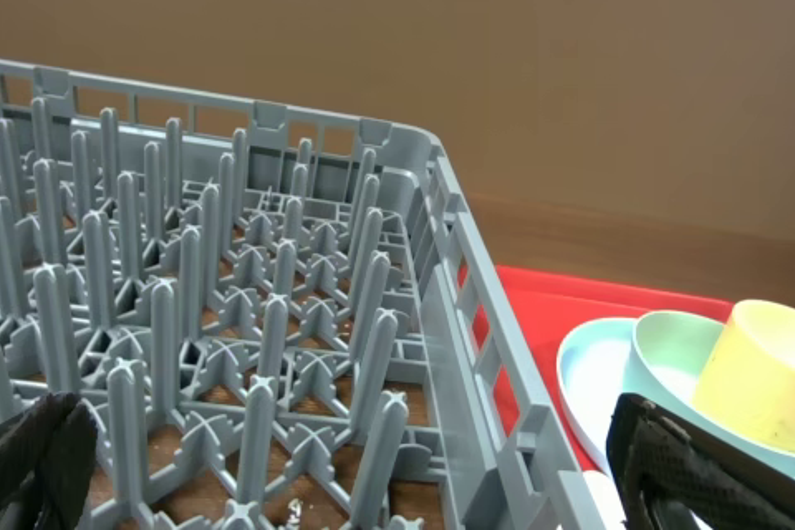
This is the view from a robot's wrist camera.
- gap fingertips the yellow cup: 293 millimetres
